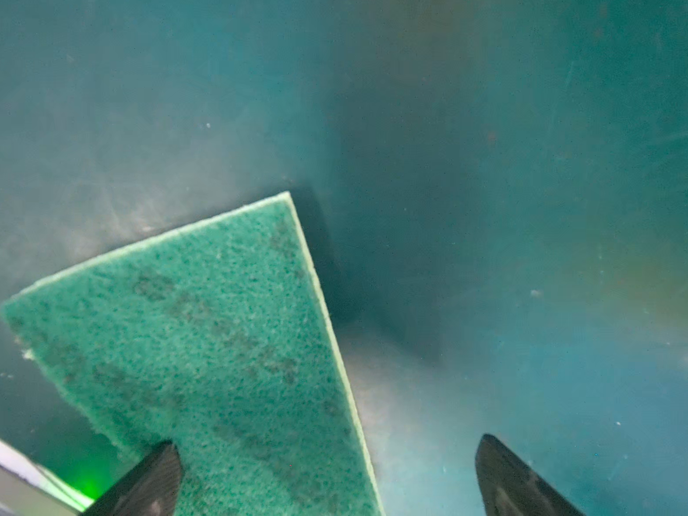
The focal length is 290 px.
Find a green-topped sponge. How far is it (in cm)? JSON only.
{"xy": [177, 336], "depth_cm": 9.1}
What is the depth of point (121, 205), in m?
0.079
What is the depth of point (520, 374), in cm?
12.1
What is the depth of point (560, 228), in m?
0.108
